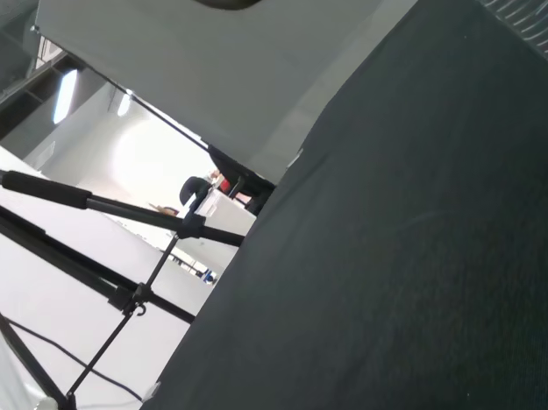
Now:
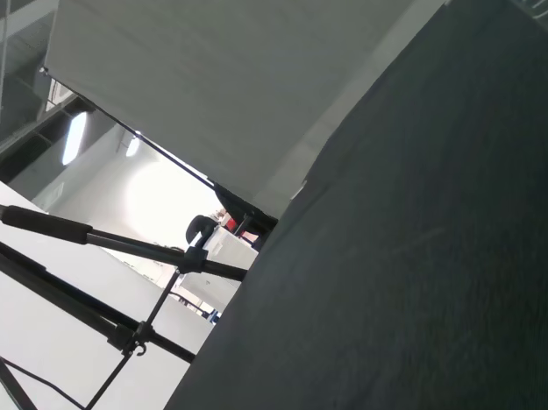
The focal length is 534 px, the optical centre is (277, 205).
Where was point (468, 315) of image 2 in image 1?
[455, 297]
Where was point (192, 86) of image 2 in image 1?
[186, 46]
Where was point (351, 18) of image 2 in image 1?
out of view
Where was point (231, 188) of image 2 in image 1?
[226, 151]
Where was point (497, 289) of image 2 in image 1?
[482, 275]
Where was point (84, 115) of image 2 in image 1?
[75, 72]
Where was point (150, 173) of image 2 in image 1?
[141, 131]
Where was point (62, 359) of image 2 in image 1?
[60, 317]
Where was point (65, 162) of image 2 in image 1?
[56, 121]
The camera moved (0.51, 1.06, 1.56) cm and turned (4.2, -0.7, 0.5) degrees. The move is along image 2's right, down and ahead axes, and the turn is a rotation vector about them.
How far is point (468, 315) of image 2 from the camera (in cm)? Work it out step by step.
Same point in image 1: (455, 297)
Lens distortion: small
Corrected for the turn = (455, 297) rotated by (-4.2, 0.7, -0.5) degrees = (466, 337)
Disparity in y = 337 - 315 = 22 px
Pixels from centre = 337 - 205 = 132 px
Depth = (focal length * move down - pixels from centre * move ahead) / disparity = (534 * 1.06 - 132 * 1.56) / 22 = (566.04 - 205.92) / 22 = 360.12 / 22 = 16.4 cm
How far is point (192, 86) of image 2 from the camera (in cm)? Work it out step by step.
Same point in image 1: (186, 46)
Lens distortion: small
Corrected for the turn = (186, 46) rotated by (-4.2, 0.7, -0.5) degrees = (193, 89)
Disparity in y = 89 - 86 = 3 px, too small to triangulate
Depth by eye: about 202.2 cm
